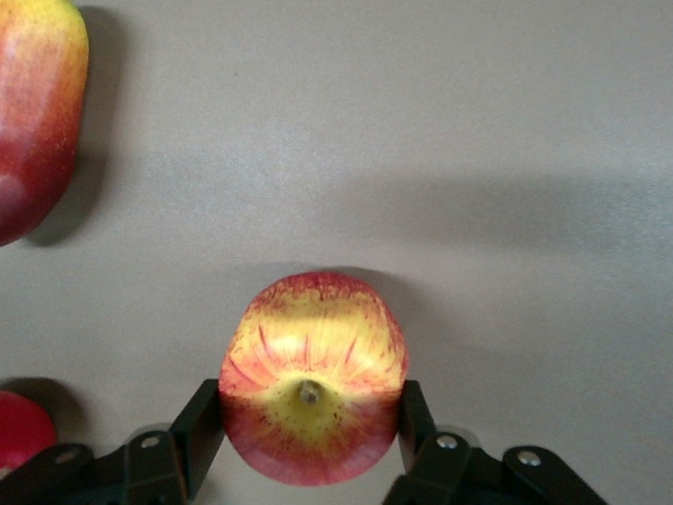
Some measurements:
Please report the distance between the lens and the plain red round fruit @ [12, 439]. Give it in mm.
193
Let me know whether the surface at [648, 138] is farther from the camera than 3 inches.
yep
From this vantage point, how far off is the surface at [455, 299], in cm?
19.2
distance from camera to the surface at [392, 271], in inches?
7.7
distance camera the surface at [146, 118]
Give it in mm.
201
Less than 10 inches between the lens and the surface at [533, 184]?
yep
